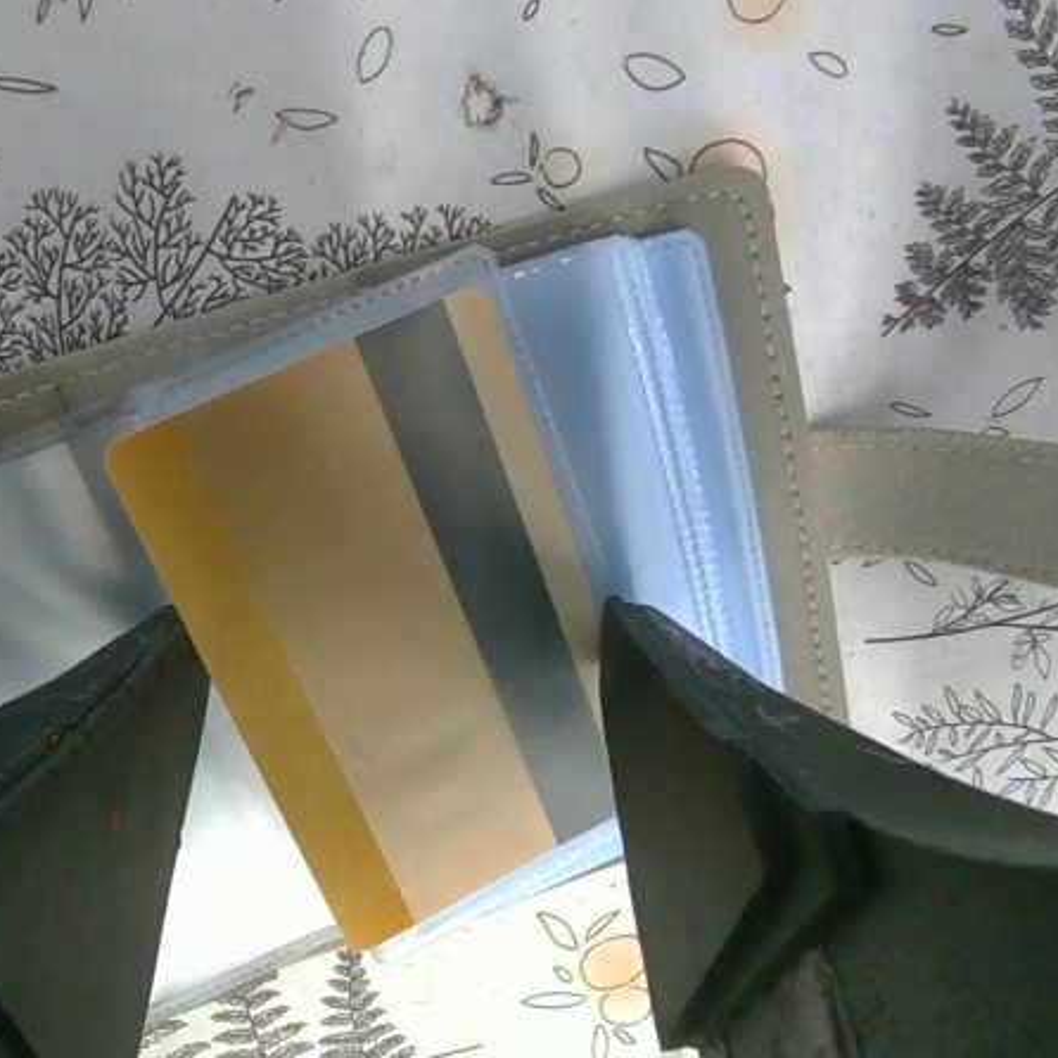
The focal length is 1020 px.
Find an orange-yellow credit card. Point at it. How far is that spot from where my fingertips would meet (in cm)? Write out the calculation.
Where the fingertips would meet: pixel (409, 628), depth ≈ 14.9 cm
Orange-yellow credit card: pixel (340, 499), depth ≈ 13.0 cm
Forward = object depth − fingertip depth = 13.0 − 14.9 = -1.9 cm
Right of the fingertips ≈ -0.9 cm
Down from the fingertips ≈ -1.9 cm
Distance = √(forward² + right² + down²) = √((-1.9)² + (-0.9)² + (-1.9)²) = 2.8 cm
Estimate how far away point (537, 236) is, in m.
0.143
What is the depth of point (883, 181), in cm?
14.8
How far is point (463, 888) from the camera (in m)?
0.148
